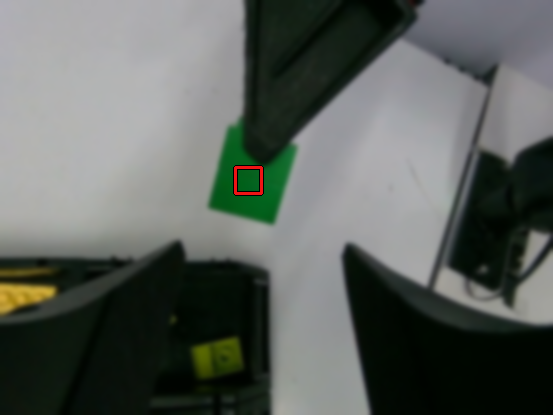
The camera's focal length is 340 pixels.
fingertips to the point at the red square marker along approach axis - 2.1 centimetres
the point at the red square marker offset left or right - left: 0.6 centimetres
